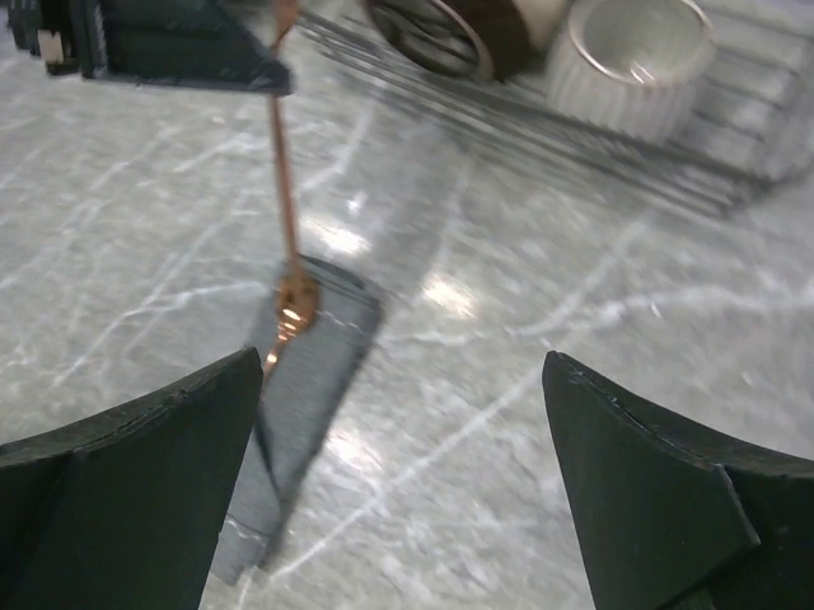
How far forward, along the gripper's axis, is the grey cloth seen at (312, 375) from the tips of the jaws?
13.4 centimeters.
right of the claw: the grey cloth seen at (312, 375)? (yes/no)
No.
